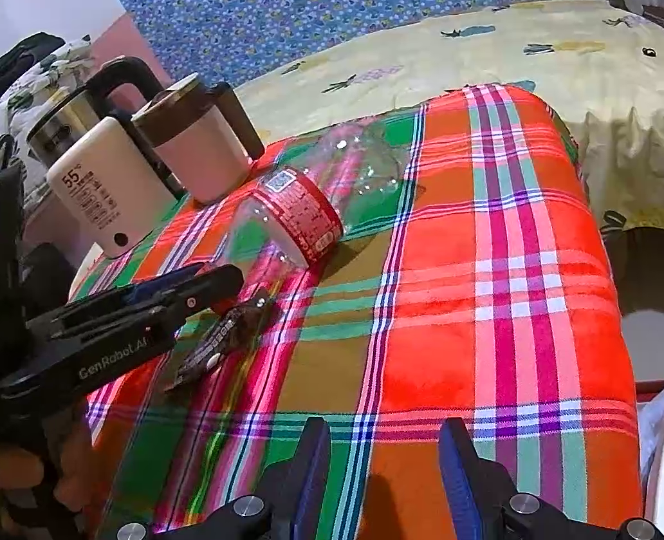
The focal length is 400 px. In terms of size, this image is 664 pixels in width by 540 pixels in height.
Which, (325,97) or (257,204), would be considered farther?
(325,97)

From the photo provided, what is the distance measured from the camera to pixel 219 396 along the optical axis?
204 mm

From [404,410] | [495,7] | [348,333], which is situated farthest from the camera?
[495,7]

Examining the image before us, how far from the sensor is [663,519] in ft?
0.237

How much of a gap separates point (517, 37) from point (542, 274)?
889mm

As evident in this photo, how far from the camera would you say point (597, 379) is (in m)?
0.122

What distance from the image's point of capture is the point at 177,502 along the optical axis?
0.540 ft

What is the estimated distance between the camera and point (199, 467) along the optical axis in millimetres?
175

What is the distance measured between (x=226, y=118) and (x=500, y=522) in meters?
0.385

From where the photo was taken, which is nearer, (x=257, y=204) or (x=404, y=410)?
(x=404, y=410)

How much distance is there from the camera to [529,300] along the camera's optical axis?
0.162 meters

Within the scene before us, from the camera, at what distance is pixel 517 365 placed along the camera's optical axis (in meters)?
0.143

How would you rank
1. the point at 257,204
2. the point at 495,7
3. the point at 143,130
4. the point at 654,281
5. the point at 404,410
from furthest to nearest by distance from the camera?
the point at 495,7 > the point at 654,281 > the point at 143,130 > the point at 257,204 > the point at 404,410

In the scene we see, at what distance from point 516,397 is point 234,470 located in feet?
0.429

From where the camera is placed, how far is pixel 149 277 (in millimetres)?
362

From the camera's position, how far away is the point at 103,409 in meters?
0.250

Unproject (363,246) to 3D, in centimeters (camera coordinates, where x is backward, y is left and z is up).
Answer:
(-24.1, -1.9, 1.4)

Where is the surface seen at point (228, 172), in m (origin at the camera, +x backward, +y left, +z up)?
(-0.412, 0.113, 0.107)

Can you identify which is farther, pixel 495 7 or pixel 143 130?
pixel 495 7

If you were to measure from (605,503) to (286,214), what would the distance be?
209 mm

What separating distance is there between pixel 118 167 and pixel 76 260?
0.890 metres

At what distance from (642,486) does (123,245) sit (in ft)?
1.775

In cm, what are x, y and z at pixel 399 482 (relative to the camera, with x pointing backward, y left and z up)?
(-13.1, -2.4, -7.9)
